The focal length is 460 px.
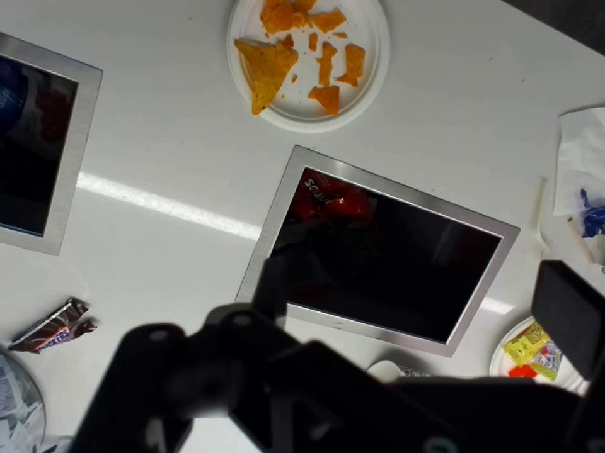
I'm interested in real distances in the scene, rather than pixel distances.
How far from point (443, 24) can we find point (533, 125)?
152 millimetres

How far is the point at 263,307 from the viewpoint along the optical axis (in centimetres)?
12.6

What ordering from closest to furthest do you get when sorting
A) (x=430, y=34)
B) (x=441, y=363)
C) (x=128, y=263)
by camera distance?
(x=430, y=34) → (x=128, y=263) → (x=441, y=363)

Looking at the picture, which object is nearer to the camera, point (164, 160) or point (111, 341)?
point (164, 160)

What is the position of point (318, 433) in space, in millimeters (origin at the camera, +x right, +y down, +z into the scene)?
(3, 40, 88)

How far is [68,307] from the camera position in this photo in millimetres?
487

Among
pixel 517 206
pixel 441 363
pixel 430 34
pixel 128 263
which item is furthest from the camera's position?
pixel 441 363

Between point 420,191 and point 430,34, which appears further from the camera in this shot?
point 420,191

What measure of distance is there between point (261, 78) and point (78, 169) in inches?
7.62

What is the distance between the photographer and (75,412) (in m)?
0.538

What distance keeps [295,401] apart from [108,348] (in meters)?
0.485

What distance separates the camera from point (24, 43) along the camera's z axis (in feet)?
1.330

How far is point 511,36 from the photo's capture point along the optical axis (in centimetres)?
45.7

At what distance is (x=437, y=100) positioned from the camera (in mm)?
471

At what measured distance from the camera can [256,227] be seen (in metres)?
0.490

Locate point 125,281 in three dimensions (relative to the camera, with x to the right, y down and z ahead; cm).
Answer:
(-18.4, 5.8, 49.2)

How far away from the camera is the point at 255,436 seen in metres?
0.107

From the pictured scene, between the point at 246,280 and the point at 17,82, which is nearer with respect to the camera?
the point at 246,280

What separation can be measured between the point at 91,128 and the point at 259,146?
0.505 ft

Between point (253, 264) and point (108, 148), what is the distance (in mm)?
184

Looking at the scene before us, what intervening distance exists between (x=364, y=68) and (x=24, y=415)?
48.5 centimetres

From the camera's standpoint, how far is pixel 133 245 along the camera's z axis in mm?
479

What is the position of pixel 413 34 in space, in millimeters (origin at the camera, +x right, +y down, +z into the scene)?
(108, -187, 444)
